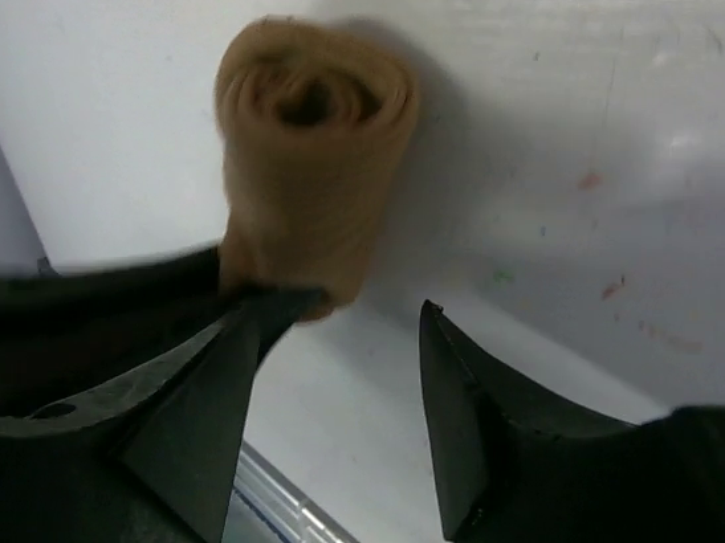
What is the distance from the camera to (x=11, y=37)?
36.6cm

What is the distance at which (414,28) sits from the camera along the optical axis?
133 mm

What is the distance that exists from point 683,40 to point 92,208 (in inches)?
16.12

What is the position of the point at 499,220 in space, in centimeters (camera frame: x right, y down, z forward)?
(3.7, -1.4, 14.1)

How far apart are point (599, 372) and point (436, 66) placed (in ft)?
0.301

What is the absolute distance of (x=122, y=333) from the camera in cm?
13.6

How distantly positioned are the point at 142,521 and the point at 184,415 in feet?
0.062

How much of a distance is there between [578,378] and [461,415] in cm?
7.2

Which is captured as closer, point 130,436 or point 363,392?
point 130,436

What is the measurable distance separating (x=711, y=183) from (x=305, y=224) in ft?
0.301

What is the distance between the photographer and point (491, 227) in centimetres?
14.4

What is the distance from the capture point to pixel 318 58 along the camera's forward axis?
0.130 meters

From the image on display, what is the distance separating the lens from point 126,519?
0.226 feet

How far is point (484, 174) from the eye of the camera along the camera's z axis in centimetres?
13.8

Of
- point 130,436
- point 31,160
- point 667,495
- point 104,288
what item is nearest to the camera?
point 667,495

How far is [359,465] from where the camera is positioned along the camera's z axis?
10.45 inches

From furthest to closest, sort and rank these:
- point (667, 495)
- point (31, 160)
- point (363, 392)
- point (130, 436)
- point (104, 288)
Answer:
1. point (31, 160)
2. point (363, 392)
3. point (104, 288)
4. point (130, 436)
5. point (667, 495)

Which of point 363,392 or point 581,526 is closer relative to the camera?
point 581,526

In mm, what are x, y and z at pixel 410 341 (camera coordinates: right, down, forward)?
(17, 25, 192)

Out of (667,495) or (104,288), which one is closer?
(667,495)

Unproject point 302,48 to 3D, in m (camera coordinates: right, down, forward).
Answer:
(-0.015, -0.057, 0.130)

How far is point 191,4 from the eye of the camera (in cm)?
19.6

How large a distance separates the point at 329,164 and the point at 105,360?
0.242 ft
